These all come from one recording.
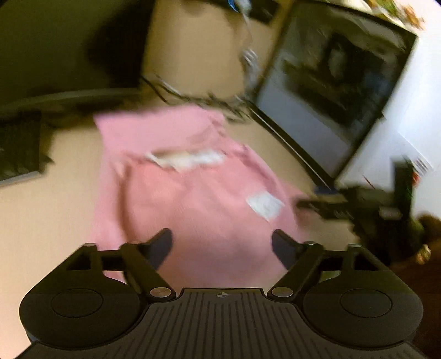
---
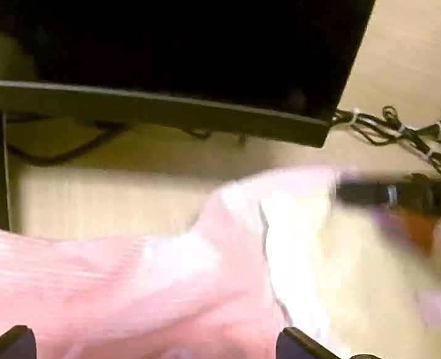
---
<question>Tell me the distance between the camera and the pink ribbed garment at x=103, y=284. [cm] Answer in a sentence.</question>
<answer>It's 21.4cm away.</answer>
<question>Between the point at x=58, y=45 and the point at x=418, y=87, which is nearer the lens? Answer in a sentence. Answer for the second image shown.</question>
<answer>That's the point at x=58, y=45.</answer>
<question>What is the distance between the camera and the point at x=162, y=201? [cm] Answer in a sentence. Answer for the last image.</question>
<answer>The depth is 32.4cm.</answer>
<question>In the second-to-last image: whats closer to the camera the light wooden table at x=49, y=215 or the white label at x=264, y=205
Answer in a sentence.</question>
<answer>The closer one is the light wooden table.</answer>
